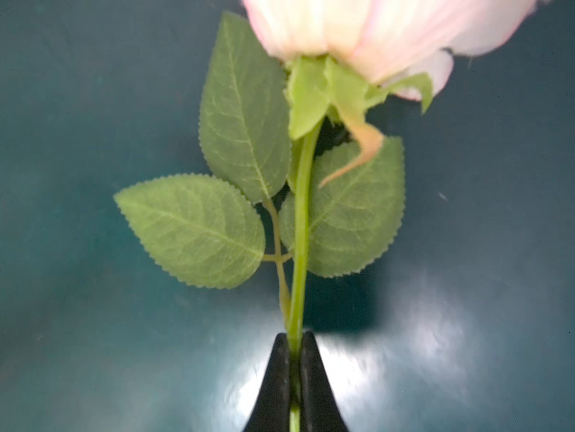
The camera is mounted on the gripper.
more distant of point <3, 151> / point <318, 226>	point <3, 151>
more distant of point <565, 184> / point <340, 387>	point <340, 387>
more distant of point <19, 150> / point <531, 376>	point <19, 150>
point <107, 179> depth value	11 cm
real distance point <3, 151> to point <19, 150>	1 cm
measured distance point <318, 226> to point <340, 387>	7 cm
d(point <531, 376>, point <107, 179>)	19 cm
